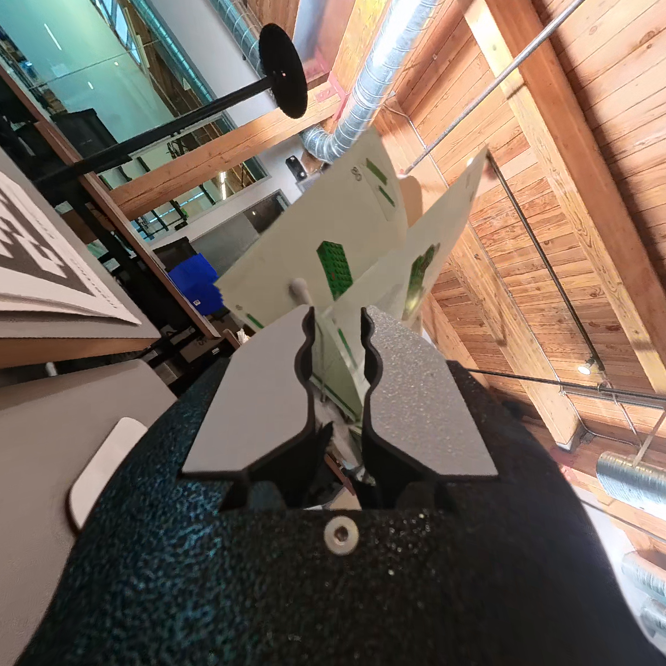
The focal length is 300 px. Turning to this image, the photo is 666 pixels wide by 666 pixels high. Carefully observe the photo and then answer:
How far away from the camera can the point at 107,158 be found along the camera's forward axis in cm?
133.8

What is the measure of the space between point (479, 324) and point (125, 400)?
4309 mm

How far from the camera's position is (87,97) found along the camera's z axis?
11.878 ft

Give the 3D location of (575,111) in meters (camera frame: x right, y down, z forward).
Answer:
(1.580, -1.441, 1.871)

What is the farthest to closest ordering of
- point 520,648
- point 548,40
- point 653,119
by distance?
point 548,40
point 653,119
point 520,648

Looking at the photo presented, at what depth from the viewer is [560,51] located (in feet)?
5.930

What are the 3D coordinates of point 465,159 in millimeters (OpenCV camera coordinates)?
(1252, -1624, 2722)

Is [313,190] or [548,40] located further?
[548,40]

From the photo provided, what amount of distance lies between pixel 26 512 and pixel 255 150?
2.948 metres

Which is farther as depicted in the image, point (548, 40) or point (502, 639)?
point (548, 40)

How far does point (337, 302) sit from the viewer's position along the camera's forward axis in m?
0.161

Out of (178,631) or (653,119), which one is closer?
(178,631)

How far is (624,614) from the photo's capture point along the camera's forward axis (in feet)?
0.145

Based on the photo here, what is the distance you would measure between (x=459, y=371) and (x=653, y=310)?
3002 millimetres

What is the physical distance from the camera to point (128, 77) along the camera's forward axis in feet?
12.376

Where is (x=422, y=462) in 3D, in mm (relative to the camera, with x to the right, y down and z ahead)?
(20, 28, 65)

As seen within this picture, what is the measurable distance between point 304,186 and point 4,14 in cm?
354.6

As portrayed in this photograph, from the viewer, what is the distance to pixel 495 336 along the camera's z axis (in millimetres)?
3331

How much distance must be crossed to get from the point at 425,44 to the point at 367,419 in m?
3.415

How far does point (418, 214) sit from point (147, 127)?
5011mm

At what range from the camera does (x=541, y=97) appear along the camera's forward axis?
1784 millimetres

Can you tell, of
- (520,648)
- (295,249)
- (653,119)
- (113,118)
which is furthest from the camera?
(113,118)

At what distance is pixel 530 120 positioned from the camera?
1.840 metres
